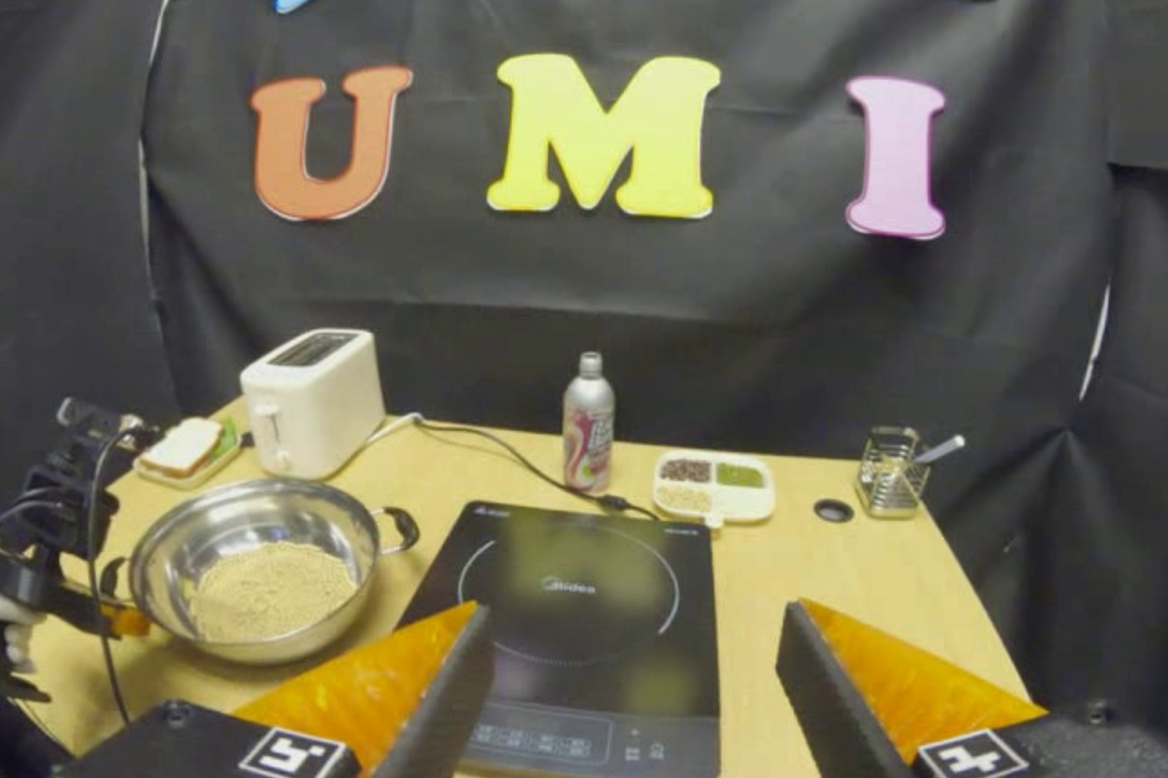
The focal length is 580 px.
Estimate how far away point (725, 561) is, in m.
0.60
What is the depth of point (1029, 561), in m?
0.91
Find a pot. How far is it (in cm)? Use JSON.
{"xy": [255, 587], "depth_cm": 46.0}
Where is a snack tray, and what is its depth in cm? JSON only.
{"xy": [713, 487], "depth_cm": 73.1}
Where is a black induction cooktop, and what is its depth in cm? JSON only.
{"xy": [581, 623], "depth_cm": 45.0}
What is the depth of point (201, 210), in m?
0.85
